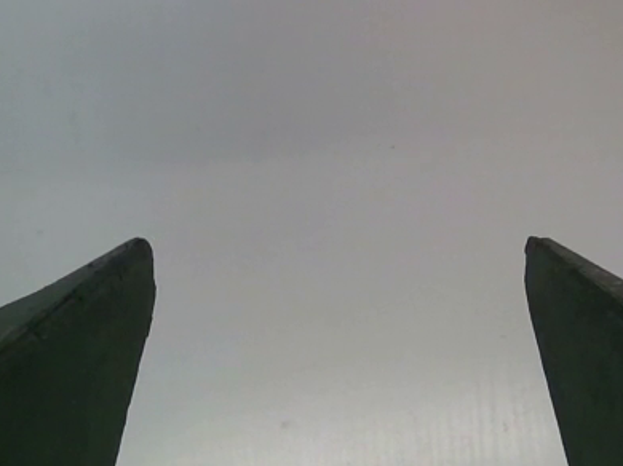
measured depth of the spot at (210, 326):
31.4 centimeters
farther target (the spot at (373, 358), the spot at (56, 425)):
the spot at (373, 358)
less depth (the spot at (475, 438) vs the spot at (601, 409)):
the spot at (601, 409)
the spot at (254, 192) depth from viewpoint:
31.7 centimeters
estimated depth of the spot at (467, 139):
33.2 centimeters
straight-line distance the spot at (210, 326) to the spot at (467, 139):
16.6 centimeters
